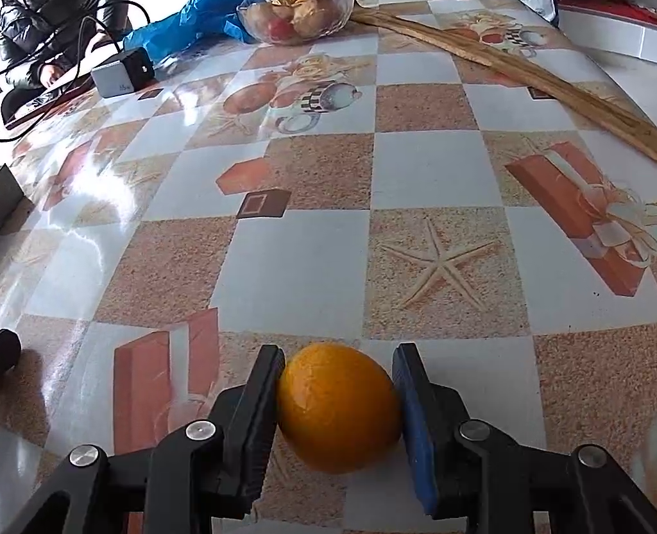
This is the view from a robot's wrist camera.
Query: Please tell me the depth of the spot at pixel (x=97, y=455) as seen from the camera.
Result: 66 mm
Query: How far does the camera sit from the spot at pixel (x=455, y=31)?
Result: 326 mm
Query: Which is farther from the spot the photo was taken from, the spot at pixel (x=614, y=29) or the spot at pixel (x=605, y=288)?
Result: the spot at pixel (x=614, y=29)
Query: How far is the spot at pixel (x=620, y=101) away from the spot at pixel (x=216, y=18)?
Result: 432 mm
Query: Camera distance of the spot at pixel (x=280, y=13)?
Result: 322 mm
